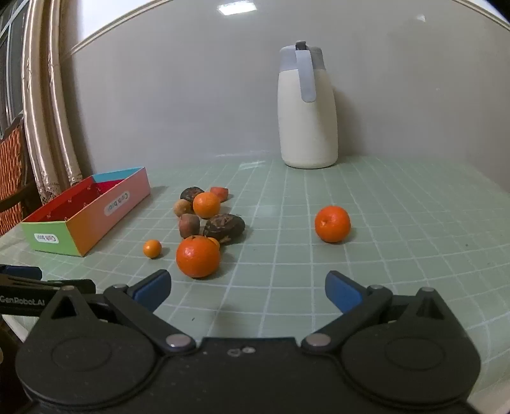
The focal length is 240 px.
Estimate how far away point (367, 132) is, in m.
0.524
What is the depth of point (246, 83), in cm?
53.8
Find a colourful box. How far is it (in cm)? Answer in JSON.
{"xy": [75, 220], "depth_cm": 26.3}
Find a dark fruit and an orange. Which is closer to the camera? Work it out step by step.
Dark fruit: at (223, 227), depth ≈ 25.8 cm
Orange: at (331, 220), depth ≈ 23.1 cm
Comparison: 23.1 < 25.8
Closer: orange
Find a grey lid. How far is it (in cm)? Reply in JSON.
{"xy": [287, 53], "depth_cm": 38.7}
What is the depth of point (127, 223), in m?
0.357
